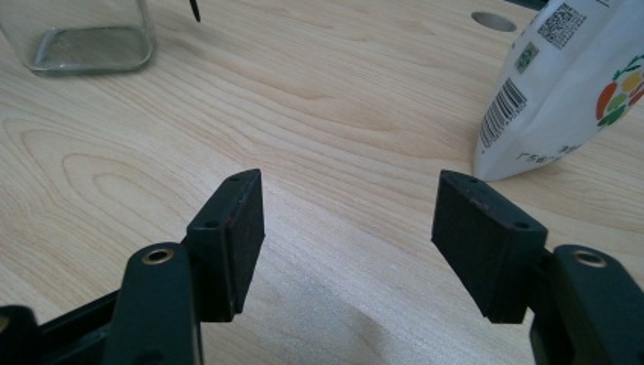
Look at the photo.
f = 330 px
Identify the one closer to the camera: the white bag near column 565, row 92 or pixel column 375, row 342.
Pixel column 375, row 342
Pixel column 441, row 318 — depth?
0.128 metres
If you measured straight from the white bag near column 565, row 92 to pixel column 441, row 318 with a ruler, what would you get?
0.111 metres
What distance separates pixel column 336, row 113 from the camera?
0.208 metres
I'd like the distance from the camera to pixel column 87, row 203.
0.142 metres
What's the z-distance of pixel column 445, row 265 from the camera?
0.145 metres
